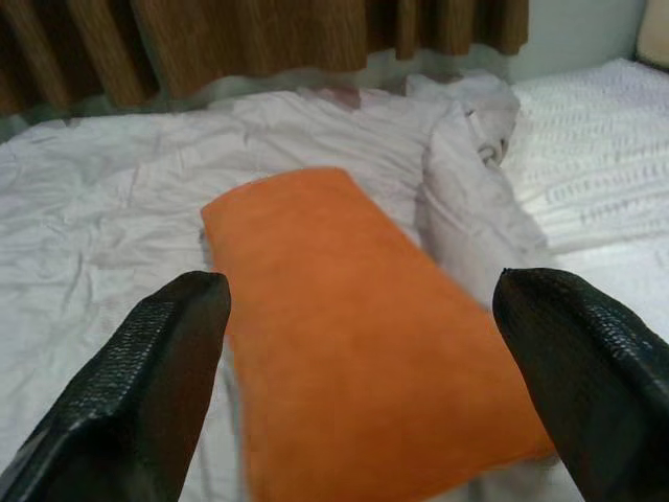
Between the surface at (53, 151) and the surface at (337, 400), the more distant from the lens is the surface at (53, 151).
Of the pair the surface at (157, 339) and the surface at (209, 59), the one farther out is the surface at (209, 59).
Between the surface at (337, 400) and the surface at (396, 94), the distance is 0.964 meters.
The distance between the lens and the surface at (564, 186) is 0.731 meters.
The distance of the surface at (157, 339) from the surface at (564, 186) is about 0.797 meters.
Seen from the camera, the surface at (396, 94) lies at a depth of 1.098 meters.
